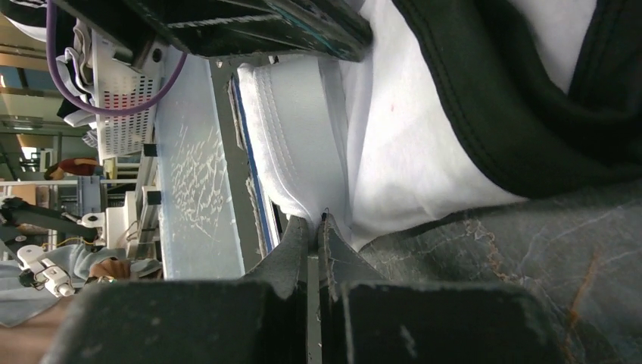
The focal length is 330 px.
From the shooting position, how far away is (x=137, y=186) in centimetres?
81.3

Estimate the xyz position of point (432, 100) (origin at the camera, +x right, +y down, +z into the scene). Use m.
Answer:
(0.034, -0.025, 0.099)

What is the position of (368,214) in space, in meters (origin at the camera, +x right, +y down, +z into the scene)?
(0.020, 0.013, 0.135)

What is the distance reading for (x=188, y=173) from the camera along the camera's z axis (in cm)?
44.4

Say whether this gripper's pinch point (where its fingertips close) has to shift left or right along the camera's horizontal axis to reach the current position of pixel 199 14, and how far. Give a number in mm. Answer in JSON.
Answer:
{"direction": "left", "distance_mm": 46}

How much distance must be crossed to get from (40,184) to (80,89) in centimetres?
351.8

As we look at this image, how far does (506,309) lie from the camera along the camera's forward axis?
32 millimetres

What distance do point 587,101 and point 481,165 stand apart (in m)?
0.030

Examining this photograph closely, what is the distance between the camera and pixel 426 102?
102 millimetres

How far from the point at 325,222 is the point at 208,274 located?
0.948ft

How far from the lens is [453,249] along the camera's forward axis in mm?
118

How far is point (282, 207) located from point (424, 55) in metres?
0.084

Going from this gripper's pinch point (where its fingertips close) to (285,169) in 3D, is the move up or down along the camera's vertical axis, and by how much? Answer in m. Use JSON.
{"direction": "up", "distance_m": 0.023}

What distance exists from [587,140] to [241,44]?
0.427 ft

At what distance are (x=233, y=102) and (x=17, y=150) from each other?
15.436ft

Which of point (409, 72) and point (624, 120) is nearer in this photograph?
point (624, 120)

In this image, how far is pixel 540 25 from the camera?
87 millimetres

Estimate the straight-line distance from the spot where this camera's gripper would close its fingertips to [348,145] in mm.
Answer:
37

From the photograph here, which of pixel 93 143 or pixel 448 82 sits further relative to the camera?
pixel 93 143

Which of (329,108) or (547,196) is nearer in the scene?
(547,196)

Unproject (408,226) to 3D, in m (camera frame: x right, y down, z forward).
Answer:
(0.035, 0.017, 0.129)

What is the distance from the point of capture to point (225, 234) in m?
0.320

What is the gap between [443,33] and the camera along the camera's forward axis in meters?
0.090

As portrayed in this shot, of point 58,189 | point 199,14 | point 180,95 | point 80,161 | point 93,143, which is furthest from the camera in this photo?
point 80,161

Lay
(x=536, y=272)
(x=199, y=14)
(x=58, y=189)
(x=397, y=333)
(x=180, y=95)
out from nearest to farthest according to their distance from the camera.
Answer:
(x=397, y=333) → (x=536, y=272) → (x=199, y=14) → (x=180, y=95) → (x=58, y=189)

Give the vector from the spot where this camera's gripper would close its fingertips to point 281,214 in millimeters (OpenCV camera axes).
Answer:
(-25, 5, 78)

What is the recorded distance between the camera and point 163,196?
2.043ft
